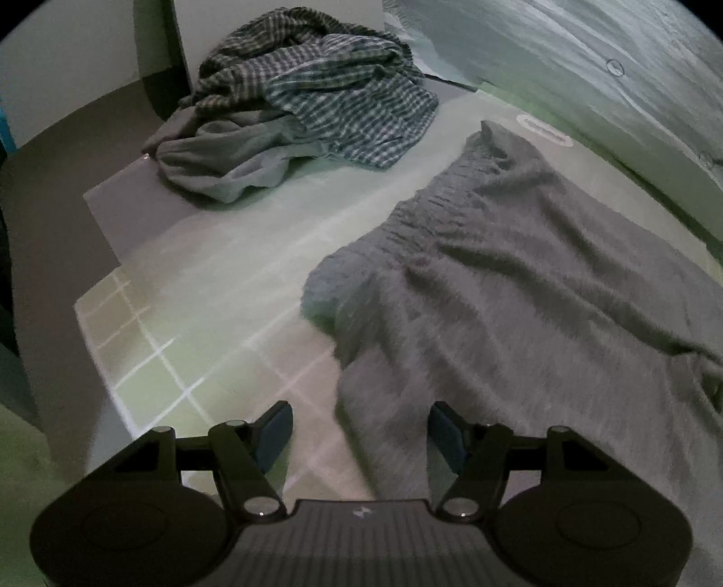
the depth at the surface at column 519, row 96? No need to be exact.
42 centimetres

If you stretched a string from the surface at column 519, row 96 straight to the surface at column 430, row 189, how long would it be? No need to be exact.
38 centimetres

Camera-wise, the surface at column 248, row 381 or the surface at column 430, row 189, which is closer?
The surface at column 248, row 381

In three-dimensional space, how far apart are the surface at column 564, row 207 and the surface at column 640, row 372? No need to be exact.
15 centimetres

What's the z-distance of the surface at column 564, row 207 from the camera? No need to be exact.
24 centimetres

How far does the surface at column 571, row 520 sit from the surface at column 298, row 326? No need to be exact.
17 centimetres

